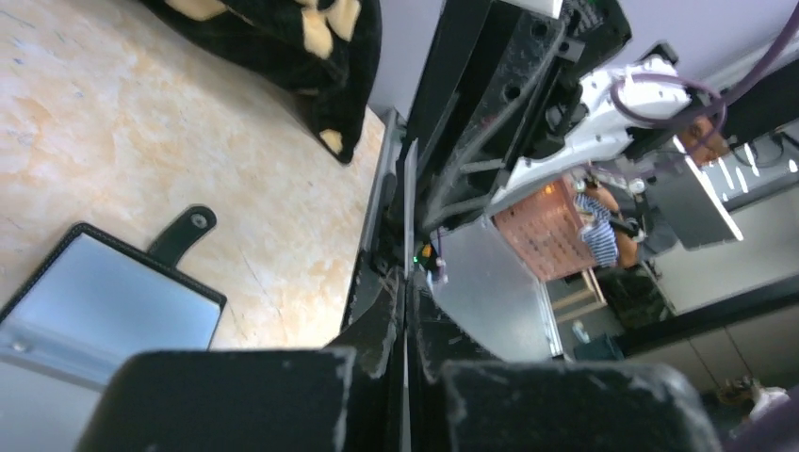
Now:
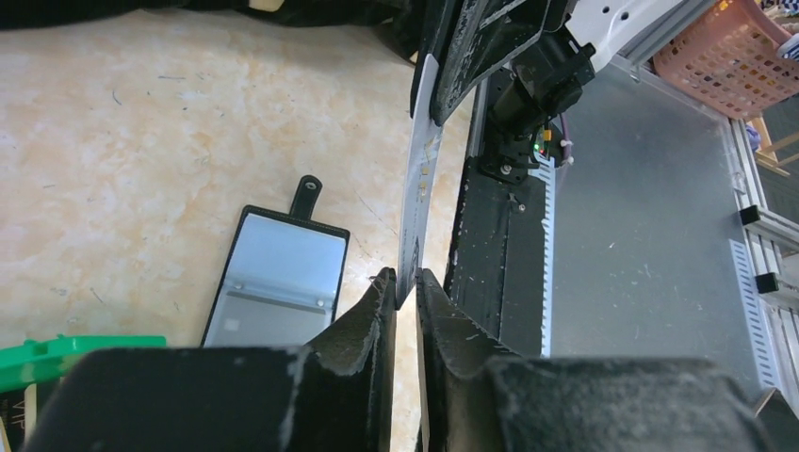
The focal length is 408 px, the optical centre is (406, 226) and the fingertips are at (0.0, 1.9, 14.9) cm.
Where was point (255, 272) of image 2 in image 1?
[64, 328]
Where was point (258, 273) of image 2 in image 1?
[69, 330]
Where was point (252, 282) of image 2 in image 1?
[51, 344]
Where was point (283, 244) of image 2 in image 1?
[125, 293]
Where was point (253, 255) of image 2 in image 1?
[69, 300]
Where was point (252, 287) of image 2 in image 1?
[50, 353]
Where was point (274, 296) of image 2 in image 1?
[88, 373]
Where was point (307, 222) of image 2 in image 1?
[170, 271]
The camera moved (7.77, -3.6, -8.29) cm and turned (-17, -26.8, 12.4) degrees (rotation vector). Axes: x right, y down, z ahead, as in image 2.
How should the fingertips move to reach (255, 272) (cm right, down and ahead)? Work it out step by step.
Same point in image 1: (64, 328)
Lens distortion: small
With the camera's turn undone = (64, 328) rotated by (17, 26.8, -12.4) degrees = (327, 232)
Disparity in x = 327 - 255 = 72 px
Pixels from centre = 327 - 406 = -79 px
Depth = (focal length * move right - pixels from centre * move ahead) / disparity = (408 * 7.77 - (-79) * (-8.29)) / 72 = (3170.16 - 654.91) / 72 = 2515.25 / 72 = 34.9 cm
Right of the camera = (x - centre x) * depth / focal length = (255 - 406) * 34.9 / 408 = -12.9 cm
Down from the camera = (y - centre y) * depth / focal length = (272 - 226) * 34.9 / 408 = 3.9 cm
From the fingertips = (right, down, depth) - fingertips = (-12.9, 3.9, 34.9) - (0.0, 1.9, 14.9) = (-12.9, 2.0, 20.0) cm
Is that point where the fingertips would close? no
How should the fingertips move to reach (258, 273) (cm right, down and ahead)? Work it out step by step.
Same point in image 1: (69, 330)
Lens distortion: small
With the camera's turn undone = (69, 330) rotated by (17, 26.8, -12.4) degrees = (330, 233)
Disparity in x = 330 - 258 = 72 px
Pixels from centre = 330 - 406 = -76 px
Depth = (focal length * move right - pixels from centre * move ahead) / disparity = (408 * 7.77 - (-76) * (-8.29)) / 72 = (3170.16 - 630.04) / 72 = 2540.12 / 72 = 35.3 cm
Right of the camera = (x - centre x) * depth / focal length = (258 - 406) * 35.3 / 408 = -12.8 cm
Down from the camera = (y - centre y) * depth / focal length = (273 - 226) * 35.3 / 408 = 4.1 cm
From the fingertips = (right, down, depth) - fingertips = (-12.8, 4.1, 35.3) - (0.0, 1.9, 14.9) = (-12.8, 2.2, 20.4) cm
Is that point where the fingertips would close? no
